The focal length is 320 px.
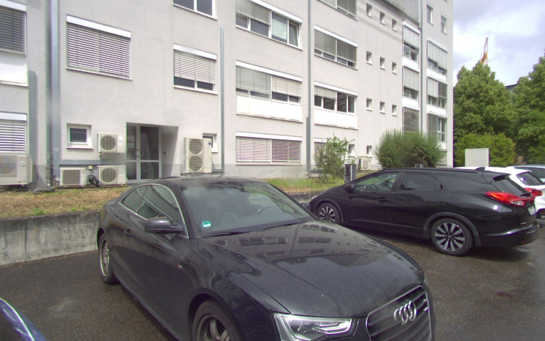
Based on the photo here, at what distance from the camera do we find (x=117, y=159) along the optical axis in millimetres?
10771

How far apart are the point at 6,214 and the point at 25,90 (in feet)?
18.4

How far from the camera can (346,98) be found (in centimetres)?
1961

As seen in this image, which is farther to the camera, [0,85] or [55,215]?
[0,85]

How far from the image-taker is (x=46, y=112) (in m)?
9.36

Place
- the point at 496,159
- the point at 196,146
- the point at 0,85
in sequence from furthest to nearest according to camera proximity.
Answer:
1. the point at 496,159
2. the point at 196,146
3. the point at 0,85

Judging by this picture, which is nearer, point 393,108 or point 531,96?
point 393,108

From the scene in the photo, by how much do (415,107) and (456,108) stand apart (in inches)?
665

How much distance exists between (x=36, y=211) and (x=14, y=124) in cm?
536

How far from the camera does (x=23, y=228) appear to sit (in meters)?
4.84

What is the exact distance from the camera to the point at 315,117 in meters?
17.7

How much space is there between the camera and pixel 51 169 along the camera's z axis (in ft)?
31.1

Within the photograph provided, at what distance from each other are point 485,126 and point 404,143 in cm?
2649

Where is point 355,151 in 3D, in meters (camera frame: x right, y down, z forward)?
(5.26, -1.15, 20.03)

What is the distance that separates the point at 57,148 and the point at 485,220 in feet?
35.6

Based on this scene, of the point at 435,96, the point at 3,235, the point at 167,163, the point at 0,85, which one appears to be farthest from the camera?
the point at 435,96

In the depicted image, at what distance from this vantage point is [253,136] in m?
14.6

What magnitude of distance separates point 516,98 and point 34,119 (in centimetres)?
5099

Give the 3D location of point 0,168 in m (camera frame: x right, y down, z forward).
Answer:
(-7.18, -0.04, 8.43)

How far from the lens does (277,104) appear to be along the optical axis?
15781 millimetres

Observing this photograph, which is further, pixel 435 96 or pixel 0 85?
pixel 435 96

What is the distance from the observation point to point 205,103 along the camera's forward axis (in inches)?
510

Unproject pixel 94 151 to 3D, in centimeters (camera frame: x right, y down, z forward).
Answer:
(-579, -61, 1034)
